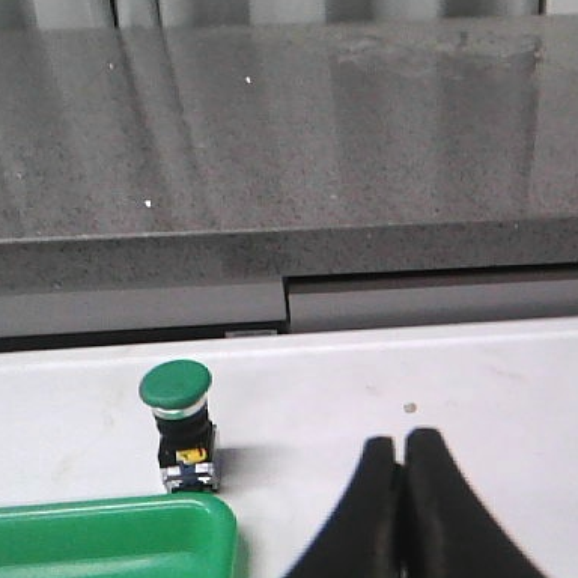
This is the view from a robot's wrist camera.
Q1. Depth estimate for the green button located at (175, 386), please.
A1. 0.405 meters from the camera.

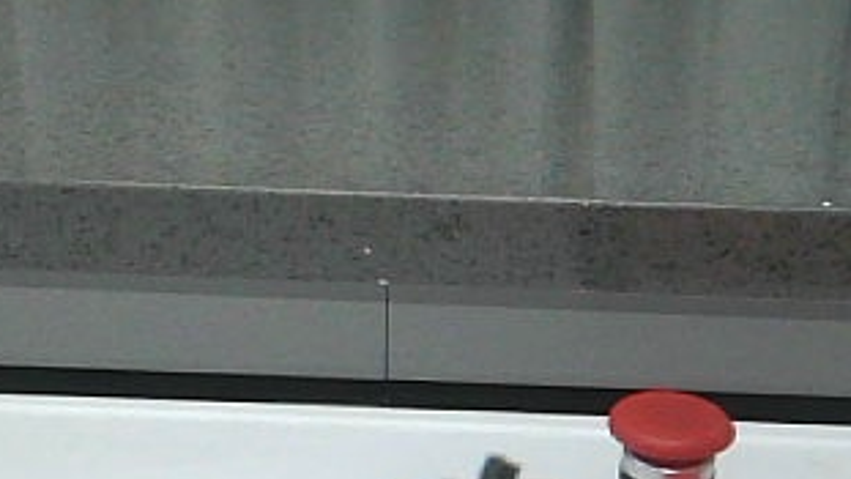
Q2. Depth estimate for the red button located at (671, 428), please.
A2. 0.410 meters from the camera.

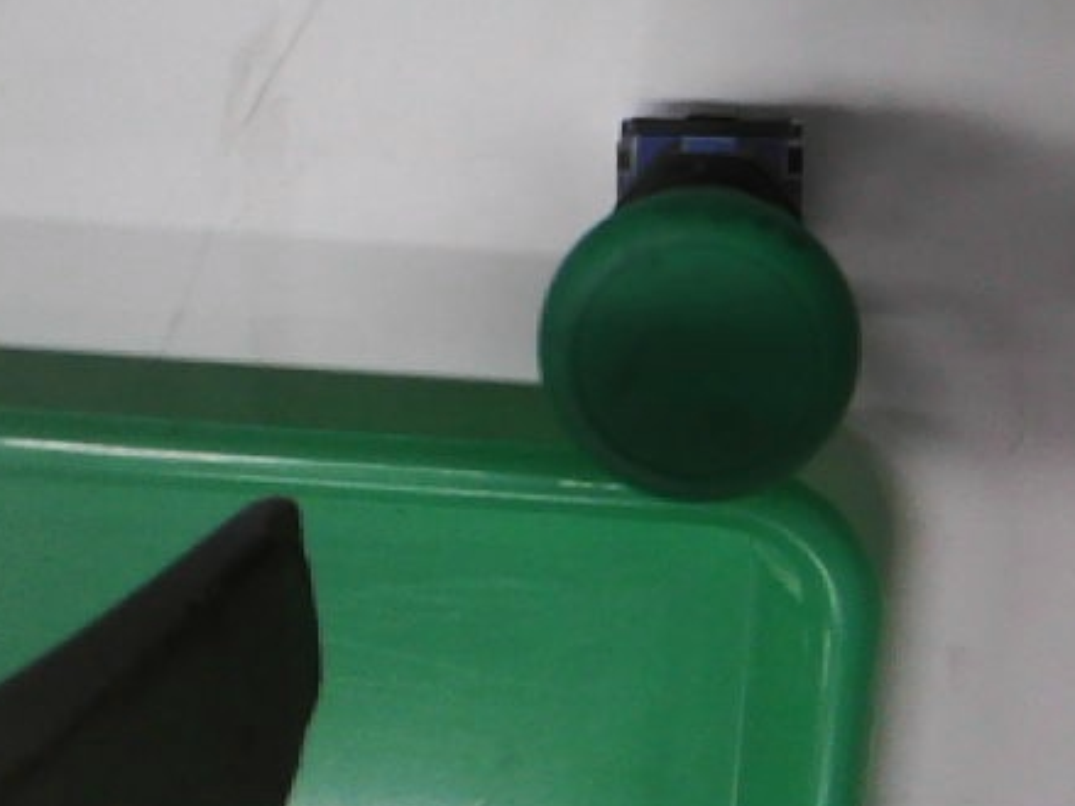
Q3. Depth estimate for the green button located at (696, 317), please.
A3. 0.144 meters from the camera.

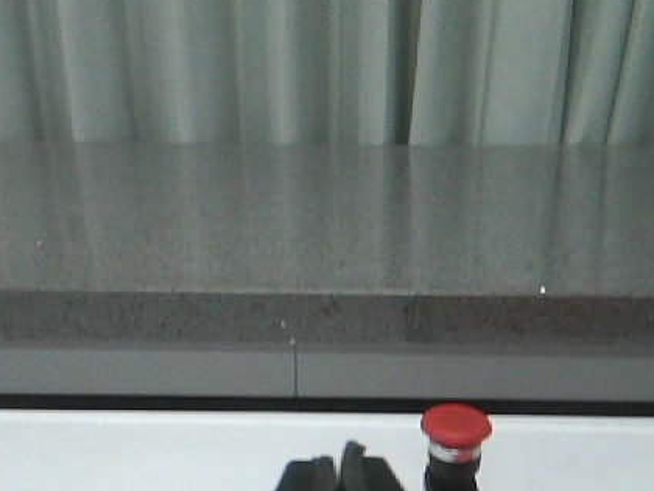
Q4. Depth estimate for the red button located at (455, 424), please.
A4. 0.416 meters from the camera.

